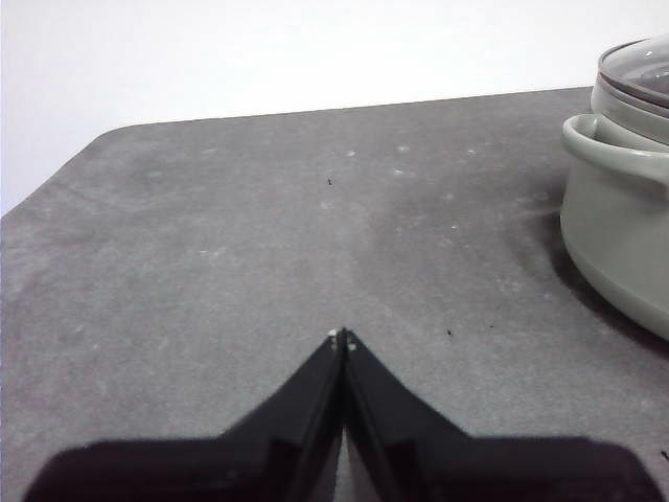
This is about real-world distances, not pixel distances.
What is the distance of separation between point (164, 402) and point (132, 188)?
0.34 metres

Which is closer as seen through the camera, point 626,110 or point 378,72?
point 626,110

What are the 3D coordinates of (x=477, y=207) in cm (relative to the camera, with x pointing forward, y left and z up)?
(44.7, -12.7, 4.1)

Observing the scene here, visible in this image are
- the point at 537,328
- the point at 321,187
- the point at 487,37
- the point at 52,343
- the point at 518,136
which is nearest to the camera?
the point at 537,328

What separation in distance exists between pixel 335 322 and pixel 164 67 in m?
0.56

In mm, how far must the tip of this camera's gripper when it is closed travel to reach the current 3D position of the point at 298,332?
189

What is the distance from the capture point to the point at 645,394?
10.04 inches

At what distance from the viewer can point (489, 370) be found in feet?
0.91

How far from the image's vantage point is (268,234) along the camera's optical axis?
1.409 ft

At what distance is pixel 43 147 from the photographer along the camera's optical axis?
0.75 m

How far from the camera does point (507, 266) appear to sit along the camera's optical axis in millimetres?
364

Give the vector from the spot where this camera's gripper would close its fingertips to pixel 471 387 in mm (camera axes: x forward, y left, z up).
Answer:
(136, -73, -50)

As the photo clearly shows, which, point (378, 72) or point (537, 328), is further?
point (378, 72)

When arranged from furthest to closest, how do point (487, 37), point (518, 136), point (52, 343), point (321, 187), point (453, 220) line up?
1. point (487, 37)
2. point (518, 136)
3. point (321, 187)
4. point (453, 220)
5. point (52, 343)

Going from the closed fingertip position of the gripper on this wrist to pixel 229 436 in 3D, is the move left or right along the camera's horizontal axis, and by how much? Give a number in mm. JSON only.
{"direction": "left", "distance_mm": 19}

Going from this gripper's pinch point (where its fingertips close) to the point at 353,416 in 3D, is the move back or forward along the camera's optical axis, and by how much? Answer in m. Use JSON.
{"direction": "back", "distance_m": 0.031}

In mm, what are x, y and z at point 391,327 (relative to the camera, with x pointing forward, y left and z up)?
(315, -33, -51)

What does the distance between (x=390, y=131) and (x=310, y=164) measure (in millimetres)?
147

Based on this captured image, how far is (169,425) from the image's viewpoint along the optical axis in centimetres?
26.2

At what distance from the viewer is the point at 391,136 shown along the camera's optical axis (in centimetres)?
62.8

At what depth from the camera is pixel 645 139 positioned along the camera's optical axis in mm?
239

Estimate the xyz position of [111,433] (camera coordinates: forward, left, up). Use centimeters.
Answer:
(26.1, 12.6, -10.0)

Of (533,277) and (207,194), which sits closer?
(533,277)

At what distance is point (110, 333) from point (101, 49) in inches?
21.03

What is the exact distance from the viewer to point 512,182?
0.49m

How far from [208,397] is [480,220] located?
27.5 centimetres

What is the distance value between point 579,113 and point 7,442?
2.318ft
